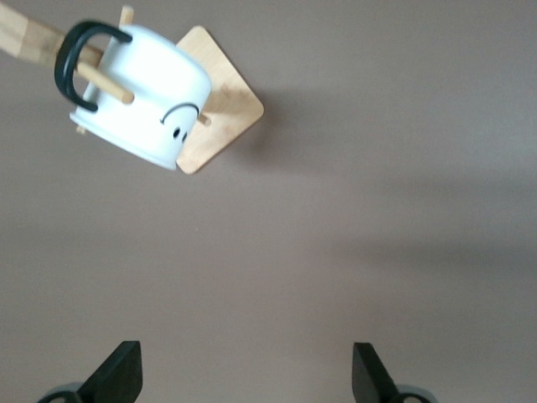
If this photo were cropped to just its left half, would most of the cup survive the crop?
yes

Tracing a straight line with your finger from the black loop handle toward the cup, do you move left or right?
right

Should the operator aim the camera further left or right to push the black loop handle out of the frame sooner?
right

